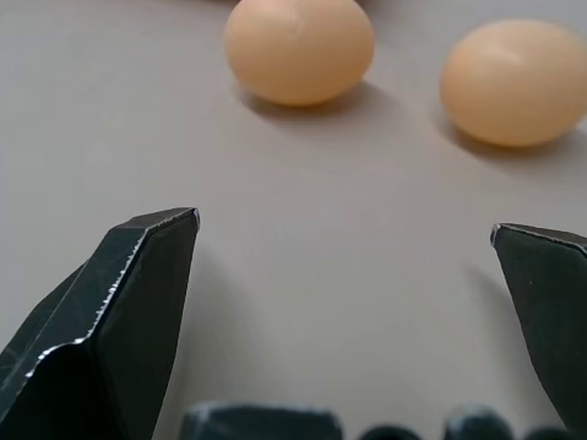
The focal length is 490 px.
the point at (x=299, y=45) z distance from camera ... 14.4 cm
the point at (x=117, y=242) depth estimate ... 7.3 cm
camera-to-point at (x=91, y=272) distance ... 6.7 cm
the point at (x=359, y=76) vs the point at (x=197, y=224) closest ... The point at (x=197, y=224)
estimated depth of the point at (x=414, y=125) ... 16.3 cm
